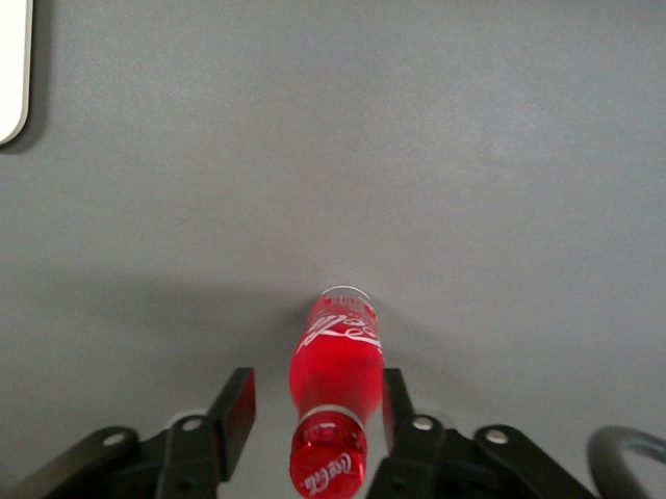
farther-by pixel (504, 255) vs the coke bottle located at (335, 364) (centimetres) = 13
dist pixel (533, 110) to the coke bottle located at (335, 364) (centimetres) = 25
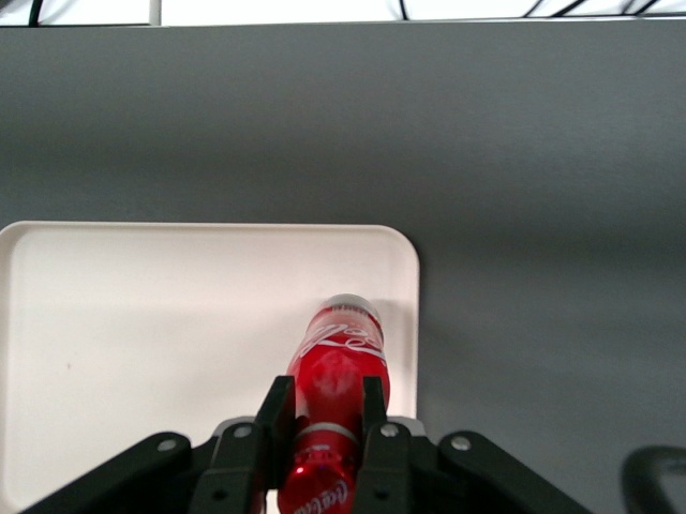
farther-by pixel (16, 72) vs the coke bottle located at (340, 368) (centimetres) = 22
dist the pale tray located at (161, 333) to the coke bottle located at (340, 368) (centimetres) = 26
